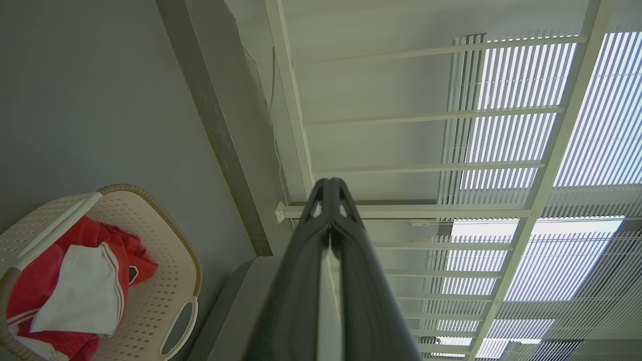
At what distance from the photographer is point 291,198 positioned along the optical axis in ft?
3.984

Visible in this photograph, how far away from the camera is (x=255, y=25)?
2.587ft

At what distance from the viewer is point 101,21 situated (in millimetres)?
430

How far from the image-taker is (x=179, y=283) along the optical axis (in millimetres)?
469

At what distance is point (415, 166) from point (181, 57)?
2.521ft

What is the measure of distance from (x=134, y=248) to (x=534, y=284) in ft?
5.612

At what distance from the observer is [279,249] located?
3.451 ft

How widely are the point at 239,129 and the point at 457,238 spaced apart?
3.221 feet

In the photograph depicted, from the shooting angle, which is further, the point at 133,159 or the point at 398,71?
the point at 398,71

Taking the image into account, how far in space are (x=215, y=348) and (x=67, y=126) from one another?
0.533m

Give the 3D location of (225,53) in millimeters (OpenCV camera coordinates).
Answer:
(-274, -344, 709)

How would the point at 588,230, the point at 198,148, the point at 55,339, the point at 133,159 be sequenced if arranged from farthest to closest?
1. the point at 588,230
2. the point at 198,148
3. the point at 133,159
4. the point at 55,339

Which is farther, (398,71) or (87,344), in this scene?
(398,71)

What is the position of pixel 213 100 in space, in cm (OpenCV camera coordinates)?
(-28.7, -19.4, 66.3)

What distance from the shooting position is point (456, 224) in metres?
1.004

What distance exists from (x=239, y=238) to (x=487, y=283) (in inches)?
44.72

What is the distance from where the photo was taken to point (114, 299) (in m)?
0.372

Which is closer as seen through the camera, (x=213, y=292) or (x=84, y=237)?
(x=84, y=237)

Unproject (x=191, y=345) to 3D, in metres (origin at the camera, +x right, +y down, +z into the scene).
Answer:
(-0.320, 0.436, 0.595)

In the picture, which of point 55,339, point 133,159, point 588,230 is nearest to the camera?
point 55,339

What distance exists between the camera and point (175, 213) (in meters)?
0.596

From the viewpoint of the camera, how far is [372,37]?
2.615 ft

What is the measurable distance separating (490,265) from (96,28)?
1555 millimetres
